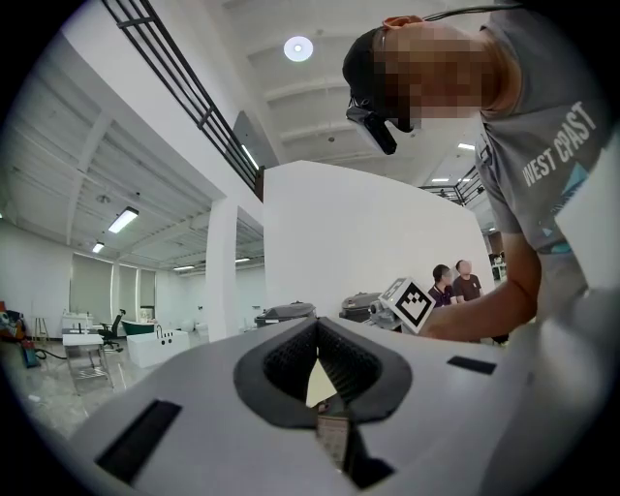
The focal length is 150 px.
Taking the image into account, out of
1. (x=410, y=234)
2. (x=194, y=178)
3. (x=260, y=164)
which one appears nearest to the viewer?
(x=194, y=178)

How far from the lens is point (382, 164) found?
575.1 centimetres

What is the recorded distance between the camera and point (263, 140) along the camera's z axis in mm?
3242

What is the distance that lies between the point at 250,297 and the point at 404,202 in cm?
528.7

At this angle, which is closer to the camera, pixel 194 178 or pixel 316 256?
pixel 194 178

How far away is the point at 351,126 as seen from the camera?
4.126 m

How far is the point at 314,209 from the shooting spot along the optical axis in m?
2.395

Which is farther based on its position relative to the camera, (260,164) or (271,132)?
(260,164)

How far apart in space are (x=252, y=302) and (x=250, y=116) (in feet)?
18.004

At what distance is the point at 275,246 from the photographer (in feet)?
7.623

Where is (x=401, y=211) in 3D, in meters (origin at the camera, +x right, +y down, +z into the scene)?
(1.526, -0.588, 2.188)

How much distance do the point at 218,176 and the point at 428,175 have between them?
8737mm

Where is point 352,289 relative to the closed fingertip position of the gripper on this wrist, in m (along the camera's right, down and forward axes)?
(0.594, 0.560, 1.912)

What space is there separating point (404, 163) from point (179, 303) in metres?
11.908

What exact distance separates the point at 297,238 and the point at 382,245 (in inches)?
51.93

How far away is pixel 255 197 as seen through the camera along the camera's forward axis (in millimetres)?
2270

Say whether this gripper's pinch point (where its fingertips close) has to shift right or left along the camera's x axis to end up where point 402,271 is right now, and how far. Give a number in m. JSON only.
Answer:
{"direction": "right", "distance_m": 1.393}

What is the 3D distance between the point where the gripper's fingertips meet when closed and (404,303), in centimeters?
16.5

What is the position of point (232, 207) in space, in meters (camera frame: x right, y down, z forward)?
(-0.937, -0.467, 1.602)

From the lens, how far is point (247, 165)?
239.8cm

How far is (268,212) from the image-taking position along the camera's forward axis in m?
2.506

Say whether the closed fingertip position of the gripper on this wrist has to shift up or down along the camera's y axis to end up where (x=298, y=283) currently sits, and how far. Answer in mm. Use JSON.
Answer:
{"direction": "down", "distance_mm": 490}

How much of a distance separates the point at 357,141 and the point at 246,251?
5515 millimetres

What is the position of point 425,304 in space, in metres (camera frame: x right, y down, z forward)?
(0.188, 0.095, 0.193)

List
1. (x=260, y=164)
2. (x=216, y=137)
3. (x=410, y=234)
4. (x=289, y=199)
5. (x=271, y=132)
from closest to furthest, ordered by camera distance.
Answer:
(x=216, y=137), (x=410, y=234), (x=289, y=199), (x=271, y=132), (x=260, y=164)

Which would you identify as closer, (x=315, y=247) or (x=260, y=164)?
(x=315, y=247)

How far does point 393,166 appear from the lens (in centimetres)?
583.4
